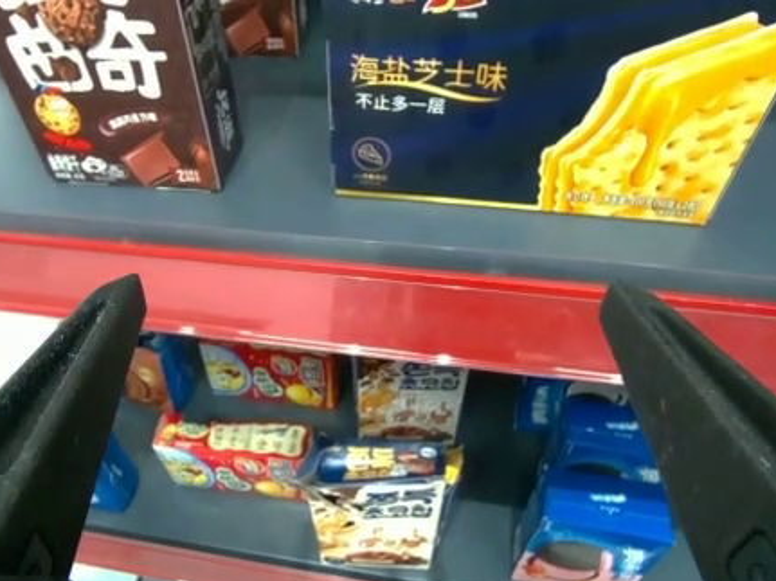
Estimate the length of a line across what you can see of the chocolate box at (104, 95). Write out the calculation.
Actual size ≈ 9.6 cm
Edges: (11, 95), (233, 95)
Size in pixels = 233 − 11 = 222 px
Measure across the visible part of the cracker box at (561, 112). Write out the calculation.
Actual size ≈ 15.6 cm
Edges: (332, 112), (766, 112)
Size in pixels = 766 − 332 = 434 px
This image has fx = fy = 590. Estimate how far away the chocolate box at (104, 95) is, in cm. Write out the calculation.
Depth = focal length × actual size ÷ size in pixels = 590 × 9.6 ÷ 222 = 25.5 cm
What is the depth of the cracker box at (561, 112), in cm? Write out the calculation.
Depth = focal length × actual size ÷ size in pixels = 590 × 15.6 ÷ 434 = 21.2 cm
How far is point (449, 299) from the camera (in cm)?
23.6
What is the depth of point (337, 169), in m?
0.257
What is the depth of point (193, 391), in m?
0.662
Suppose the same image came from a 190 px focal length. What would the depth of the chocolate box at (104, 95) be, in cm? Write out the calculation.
Depth = focal length × actual size ÷ size in pixels = 190 × 9.6 ÷ 222 = 8.2 cm
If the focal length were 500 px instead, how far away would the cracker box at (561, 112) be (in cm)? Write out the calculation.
Depth = focal length × actual size ÷ size in pixels = 500 × 15.6 ÷ 434 = 18.0 cm
